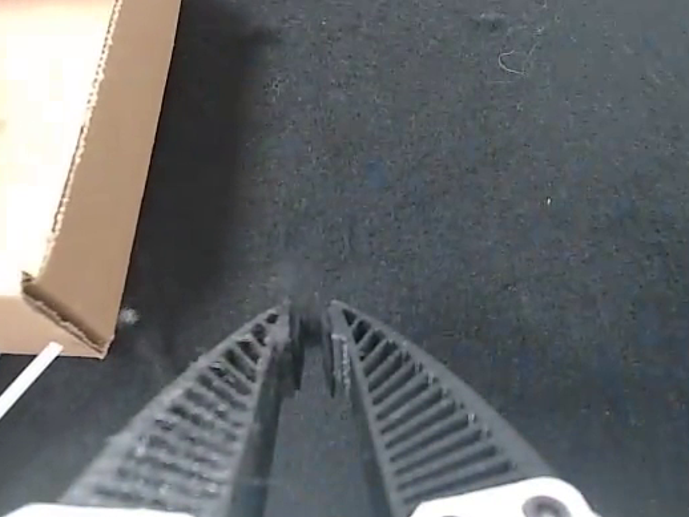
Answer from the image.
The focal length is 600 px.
distance camera to the box located at [91, 185]: 156 mm
the point at [422, 340] z-depth: 184 mm
sensor-to-point at [522, 507] distance: 79 mm
depth of the point at [170, 17]: 218 mm
